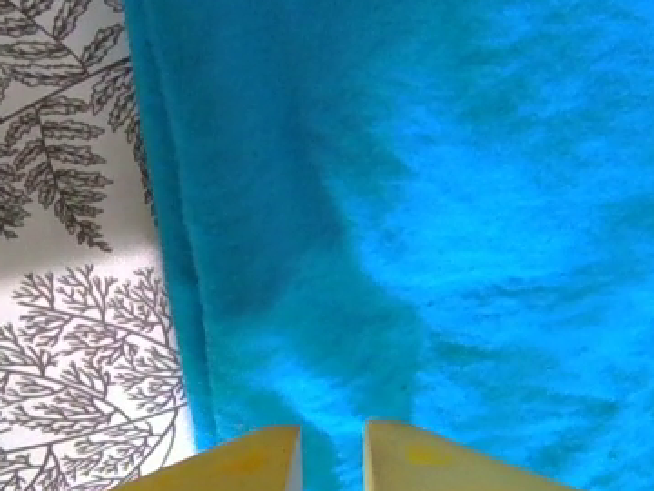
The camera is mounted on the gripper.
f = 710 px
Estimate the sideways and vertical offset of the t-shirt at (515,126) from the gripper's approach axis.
right by 3.4 centimeters; up by 2.7 centimeters
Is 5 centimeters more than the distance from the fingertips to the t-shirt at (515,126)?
no
